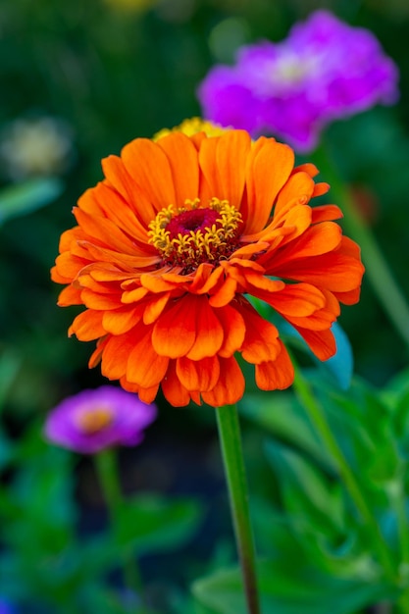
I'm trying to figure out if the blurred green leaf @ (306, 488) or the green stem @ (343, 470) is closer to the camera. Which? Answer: the green stem
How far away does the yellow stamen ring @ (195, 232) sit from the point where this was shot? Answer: 0.326 meters
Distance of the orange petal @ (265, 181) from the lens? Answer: 0.319 meters
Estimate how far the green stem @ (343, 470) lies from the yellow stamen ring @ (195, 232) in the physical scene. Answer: 0.081 meters
